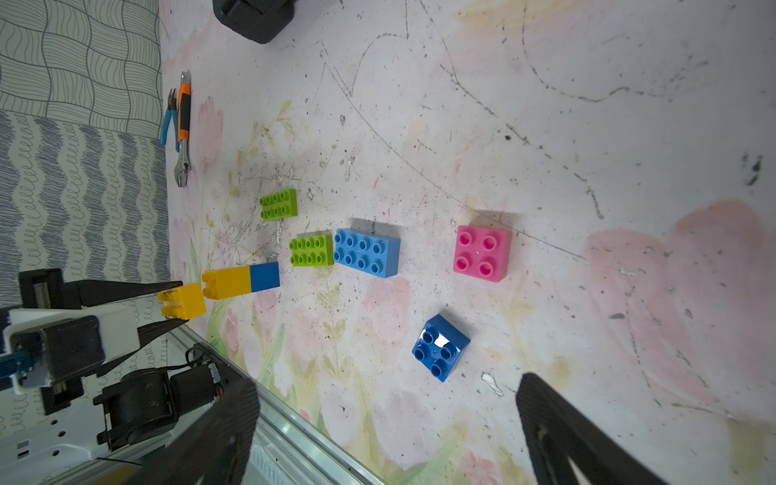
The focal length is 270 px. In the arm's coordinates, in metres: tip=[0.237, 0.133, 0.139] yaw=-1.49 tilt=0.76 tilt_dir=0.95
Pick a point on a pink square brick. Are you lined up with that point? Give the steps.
Pink square brick: at (483, 245)
Going straight down, the gripper lands at: (490, 311)
Error right in the image ≈ 0.002 m
Error up in the image ≈ 0.046 m
Image right, in the arm's axes = (cos(yaw), sin(yaw)) = (cos(-1.49), sin(-1.49)) = (0.081, -0.997)
Image up, in the arm's axes = (-sin(yaw), cos(yaw)) = (0.997, 0.081)
Move = error right × image right + error up × image up = 0.002 × (0.081, -0.997) + 0.046 × (0.997, 0.081) = (0.046, 0.002) m
Target = tip + move = (0.237, 0.133) + (0.046, 0.002) = (0.283, 0.135) m
Distance to move = √(0.046² + 0.002²) = 0.046 m
Lined up (within 0.02 m)? 0.046 ≥ 0.02, so no
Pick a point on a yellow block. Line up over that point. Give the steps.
Yellow block: at (184, 302)
Going straight down, the gripper lands at: (490, 311)
Error right in the image ≈ -0.271 m
Error up in the image ≈ -0.011 m (measured parallel to the ground, though from here the point appears above the landing spot)
Image right, in the arm's axes = (cos(yaw), sin(yaw)) = (cos(-1.49), sin(-1.49)) = (0.081, -0.997)
Image up, in the arm's axes = (-sin(yaw), cos(yaw)) = (0.997, 0.081)
Move = error right × image right + error up × image up = -0.271 × (0.081, -0.997) + (-0.011) × (0.997, 0.081) = (-0.033, 0.269) m
Target = tip + move = (0.237, 0.133) + (-0.033, 0.269) = (0.204, 0.402) m
Distance to move = √((-0.033)² + 0.269²) = 0.271 m
Lined up before moving (within 0.02 m)? 0.271 ≥ 0.02, so no
